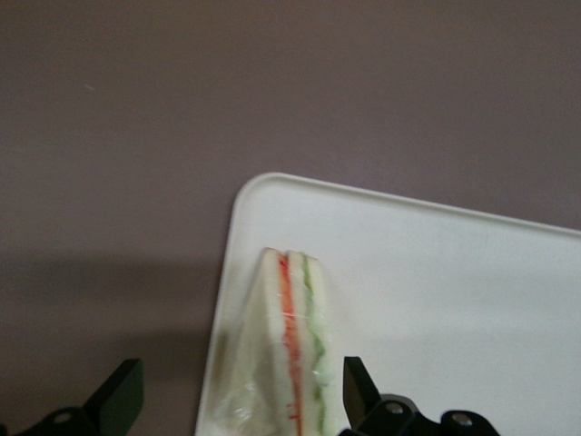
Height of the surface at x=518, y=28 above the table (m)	0.000
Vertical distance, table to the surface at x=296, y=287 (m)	0.028
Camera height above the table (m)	0.298
